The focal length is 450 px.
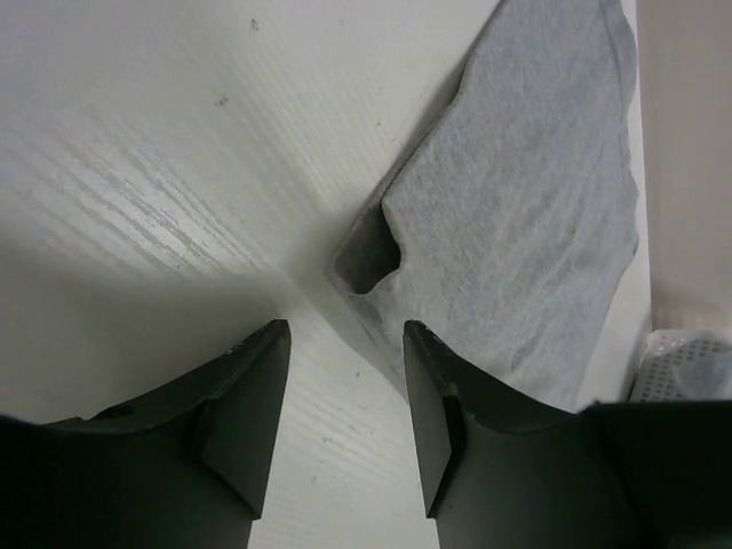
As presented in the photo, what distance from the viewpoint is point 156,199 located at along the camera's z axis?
0.12 meters

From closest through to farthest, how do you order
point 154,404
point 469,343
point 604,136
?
point 154,404
point 469,343
point 604,136

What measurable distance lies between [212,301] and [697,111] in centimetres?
53.7

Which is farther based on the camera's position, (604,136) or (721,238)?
(721,238)

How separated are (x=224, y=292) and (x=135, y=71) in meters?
0.06

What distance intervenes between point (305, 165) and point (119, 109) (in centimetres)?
5.9

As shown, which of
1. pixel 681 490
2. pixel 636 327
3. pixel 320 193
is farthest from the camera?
pixel 636 327

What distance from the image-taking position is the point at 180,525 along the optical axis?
2.71 inches

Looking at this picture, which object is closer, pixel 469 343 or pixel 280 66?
pixel 280 66

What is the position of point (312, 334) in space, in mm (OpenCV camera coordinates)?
(-16, 20, 165)

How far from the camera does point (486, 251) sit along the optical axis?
0.825 feet

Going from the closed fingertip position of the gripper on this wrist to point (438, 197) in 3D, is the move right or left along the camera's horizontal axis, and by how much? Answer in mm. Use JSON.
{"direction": "right", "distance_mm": 42}

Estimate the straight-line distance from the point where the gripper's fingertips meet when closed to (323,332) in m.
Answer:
0.02

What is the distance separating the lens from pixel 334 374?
17.8 centimetres

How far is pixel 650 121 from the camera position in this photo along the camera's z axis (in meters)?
0.48

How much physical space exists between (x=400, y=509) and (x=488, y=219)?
0.16 metres

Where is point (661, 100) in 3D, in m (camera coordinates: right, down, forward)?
(0.317, -0.188, 0.459)

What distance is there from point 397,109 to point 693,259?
633 millimetres

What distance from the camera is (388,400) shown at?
0.21 m

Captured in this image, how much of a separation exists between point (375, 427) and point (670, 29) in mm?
454

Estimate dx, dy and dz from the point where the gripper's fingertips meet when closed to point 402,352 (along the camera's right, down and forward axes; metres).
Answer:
(0.025, 0.016, 0.055)

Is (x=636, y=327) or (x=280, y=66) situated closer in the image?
(x=280, y=66)

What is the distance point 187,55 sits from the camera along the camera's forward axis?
0.11m

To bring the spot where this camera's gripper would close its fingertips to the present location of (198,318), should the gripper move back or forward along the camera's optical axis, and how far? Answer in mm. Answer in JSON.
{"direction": "back", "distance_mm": 20}

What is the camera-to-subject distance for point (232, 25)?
0.398 feet

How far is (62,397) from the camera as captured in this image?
0.11 m

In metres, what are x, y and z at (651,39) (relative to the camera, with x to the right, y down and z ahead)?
(0.278, -0.228, 0.417)
